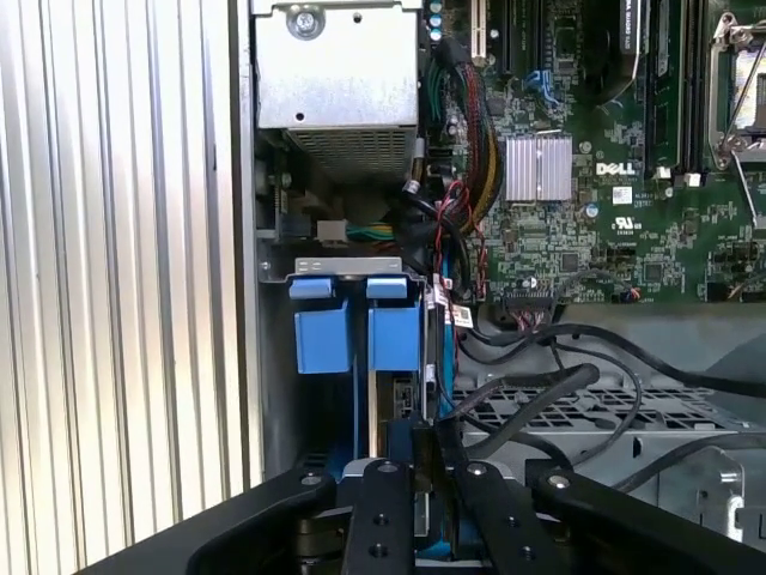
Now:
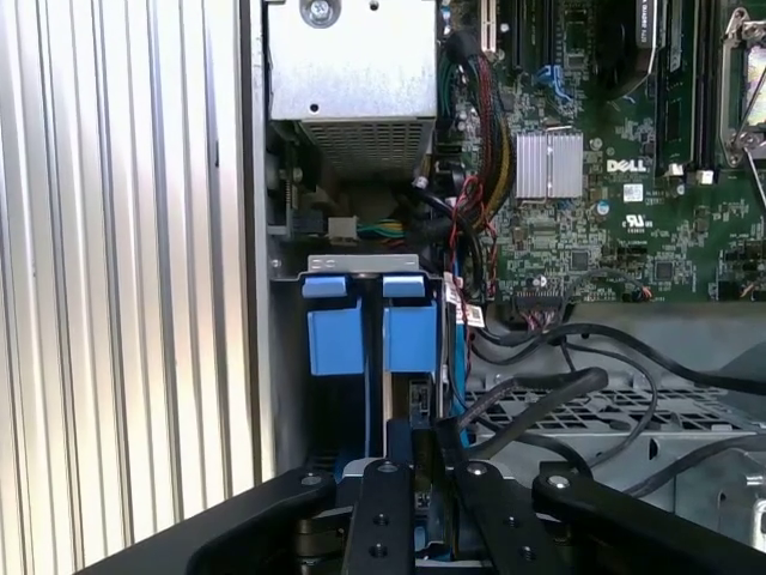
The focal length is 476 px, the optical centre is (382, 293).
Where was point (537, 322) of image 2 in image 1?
[527, 323]
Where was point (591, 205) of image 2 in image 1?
[581, 207]
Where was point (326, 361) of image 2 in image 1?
[312, 360]
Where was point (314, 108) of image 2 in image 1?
[299, 117]
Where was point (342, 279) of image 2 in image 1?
[328, 281]
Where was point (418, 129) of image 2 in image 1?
[401, 136]
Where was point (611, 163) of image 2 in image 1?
[600, 166]
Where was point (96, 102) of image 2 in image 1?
[97, 108]
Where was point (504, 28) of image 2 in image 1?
[494, 34]
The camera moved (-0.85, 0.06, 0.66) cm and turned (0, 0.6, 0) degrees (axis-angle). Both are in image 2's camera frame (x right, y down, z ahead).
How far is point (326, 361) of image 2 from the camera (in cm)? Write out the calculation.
Same point in image 1: (312, 360)
Lens distortion: small
Without the rotation = (312, 360) rotated by (0, -0.6, 0) degrees = (307, 360)
Parallax in x = 307 - 326 = -19 px
Pixels from centre = 307 - 382 = -75 px
Depth = (focal length * move right - pixels from centre * move ahead) / parallax = (476 * (-0.85) - (-75) * 0.66) / (-19) = (-404.6 - (-49.5)) / (-19) = -355.1 / (-19) = 18.7 cm
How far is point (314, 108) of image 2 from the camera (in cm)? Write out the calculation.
Same point in image 1: (299, 117)
Lens distortion: small
Without the rotation = (299, 117) rotated by (0, -0.6, 0) degrees = (294, 117)
Parallax in x = 294 - 314 = -20 px
Pixels from centre = 294 - 382 = -88 px
Depth = (focal length * move right - pixels from centre * move ahead) / parallax = (476 * (-0.85) - (-88) * 0.66) / (-20) = (-404.6 - (-58.08)) / (-20) = -346.52 / (-20) = 17.3 cm
